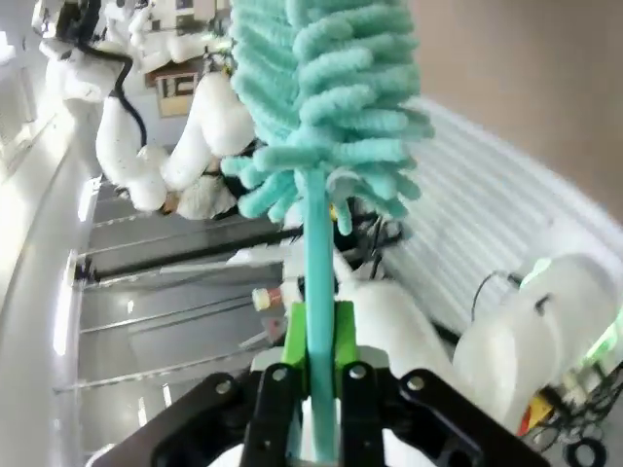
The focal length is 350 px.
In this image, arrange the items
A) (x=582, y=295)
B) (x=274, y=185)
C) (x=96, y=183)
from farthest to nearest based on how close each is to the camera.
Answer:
1. (x=96, y=183)
2. (x=582, y=295)
3. (x=274, y=185)

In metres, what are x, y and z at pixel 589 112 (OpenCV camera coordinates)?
(0.266, -0.123, 0.245)

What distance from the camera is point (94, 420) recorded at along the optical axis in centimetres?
241.7

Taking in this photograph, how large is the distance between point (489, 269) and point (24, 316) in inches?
119.89

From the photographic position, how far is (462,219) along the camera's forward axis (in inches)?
25.09

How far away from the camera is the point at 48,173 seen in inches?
121.22

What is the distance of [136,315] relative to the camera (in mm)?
3389

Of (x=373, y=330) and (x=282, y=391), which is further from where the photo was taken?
(x=373, y=330)

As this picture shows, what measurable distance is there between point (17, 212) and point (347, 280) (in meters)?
2.937

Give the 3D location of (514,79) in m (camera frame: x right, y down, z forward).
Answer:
(0.225, -0.180, 0.317)

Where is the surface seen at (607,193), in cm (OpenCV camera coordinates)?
(28.3, -4.6, 24.8)

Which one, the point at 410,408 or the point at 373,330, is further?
the point at 373,330

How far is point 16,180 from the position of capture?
2.283 m

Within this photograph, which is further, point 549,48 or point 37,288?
point 37,288

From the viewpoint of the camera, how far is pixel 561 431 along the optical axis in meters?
0.400

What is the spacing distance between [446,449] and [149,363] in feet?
11.663

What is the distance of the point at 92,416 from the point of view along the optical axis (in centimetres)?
243.8

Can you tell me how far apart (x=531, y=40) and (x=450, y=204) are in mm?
412

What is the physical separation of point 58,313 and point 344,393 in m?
3.654

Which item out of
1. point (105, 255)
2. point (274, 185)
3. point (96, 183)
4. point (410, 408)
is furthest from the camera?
point (96, 183)

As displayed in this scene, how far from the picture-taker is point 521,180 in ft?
1.614

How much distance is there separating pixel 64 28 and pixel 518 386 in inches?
35.35

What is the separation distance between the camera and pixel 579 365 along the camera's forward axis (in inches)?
13.76
